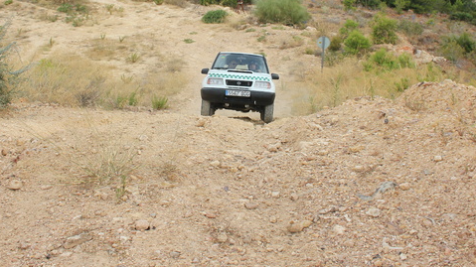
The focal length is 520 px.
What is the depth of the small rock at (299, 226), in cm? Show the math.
Endpoints: (287, 225), (311, 224)
True size ≈ 21.1 cm
Size in pixels = √((311 - 287)² + (225 - 224)²) = 24 px
Depth = focal length × true size / size in pixels = 520 × 21.1 / 24 = 457.2 cm
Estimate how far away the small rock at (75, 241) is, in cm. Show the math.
Endpoints: (63, 245), (90, 233)
True size ≈ 24.5 cm
Size in pixels = √((90 - 63)² + (245 - 233)²) = 30 px
Depth = focal length × true size / size in pixels = 520 × 24.5 / 30 = 424.7 cm
